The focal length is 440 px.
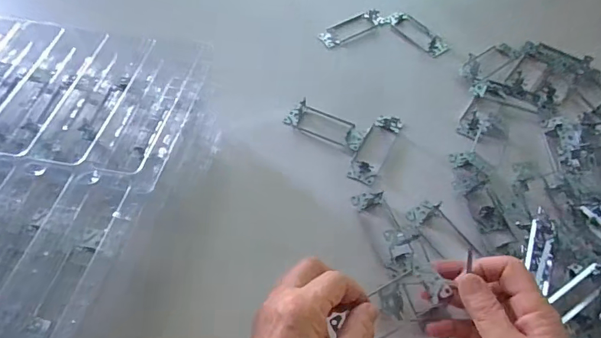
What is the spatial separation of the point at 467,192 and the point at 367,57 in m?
0.237

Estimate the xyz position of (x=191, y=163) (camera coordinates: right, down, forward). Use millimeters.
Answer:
(-115, -6, 464)

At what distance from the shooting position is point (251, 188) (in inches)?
19.29

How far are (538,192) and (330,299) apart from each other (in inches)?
11.82

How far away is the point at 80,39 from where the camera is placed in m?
0.480

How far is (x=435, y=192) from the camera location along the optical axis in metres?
0.502

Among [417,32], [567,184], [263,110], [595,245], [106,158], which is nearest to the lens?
[106,158]

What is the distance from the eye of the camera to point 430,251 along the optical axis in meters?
0.457

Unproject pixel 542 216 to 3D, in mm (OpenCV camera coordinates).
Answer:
(250, 50, 454)

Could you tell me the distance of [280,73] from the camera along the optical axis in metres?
0.599

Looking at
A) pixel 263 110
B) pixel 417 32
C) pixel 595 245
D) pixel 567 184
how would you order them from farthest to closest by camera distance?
pixel 417 32, pixel 263 110, pixel 567 184, pixel 595 245

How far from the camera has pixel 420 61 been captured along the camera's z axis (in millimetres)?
605

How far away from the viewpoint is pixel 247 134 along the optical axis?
0.543m

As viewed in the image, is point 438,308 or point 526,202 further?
point 526,202

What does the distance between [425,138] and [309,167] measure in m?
0.151

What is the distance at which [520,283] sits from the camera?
0.345m

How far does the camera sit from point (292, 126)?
56.1 centimetres

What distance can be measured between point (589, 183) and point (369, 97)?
0.271 m

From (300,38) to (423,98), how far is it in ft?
0.655

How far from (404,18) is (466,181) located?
11.44 inches

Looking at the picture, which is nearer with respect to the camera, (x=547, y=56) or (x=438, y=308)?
(x=438, y=308)

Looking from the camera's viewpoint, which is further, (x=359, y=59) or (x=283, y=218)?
(x=359, y=59)

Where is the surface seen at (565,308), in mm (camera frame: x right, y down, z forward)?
(262, 137, 434)
